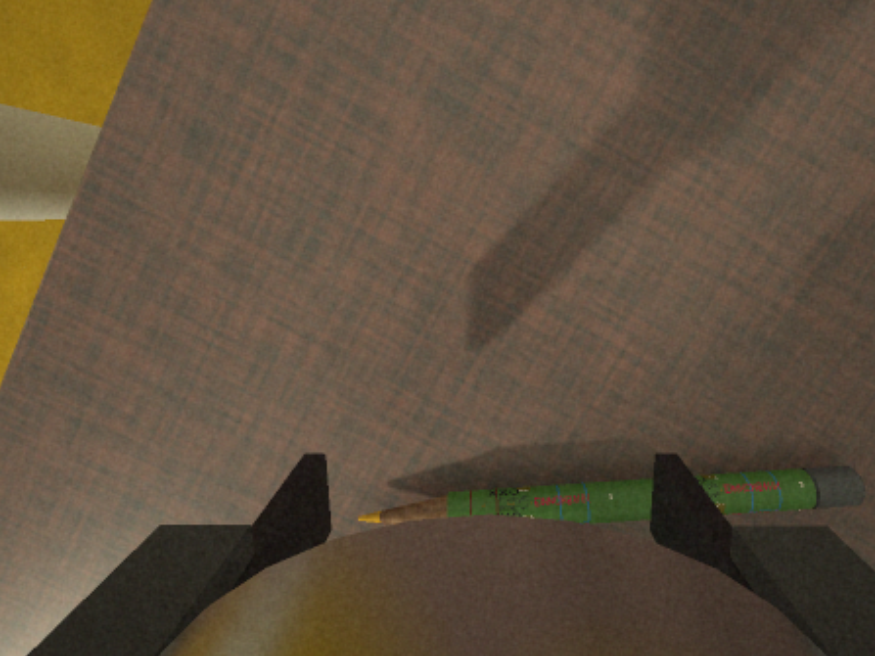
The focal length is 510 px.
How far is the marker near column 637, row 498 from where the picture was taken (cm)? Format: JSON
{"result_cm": 14.6}
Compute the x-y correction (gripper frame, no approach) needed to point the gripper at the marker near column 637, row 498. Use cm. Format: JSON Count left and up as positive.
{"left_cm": -4.2, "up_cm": -1.3}
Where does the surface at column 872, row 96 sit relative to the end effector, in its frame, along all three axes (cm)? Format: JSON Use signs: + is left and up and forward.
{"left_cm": -10.2, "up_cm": 9.7, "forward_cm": 3.2}
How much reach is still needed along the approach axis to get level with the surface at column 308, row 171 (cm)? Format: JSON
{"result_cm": 2.8}
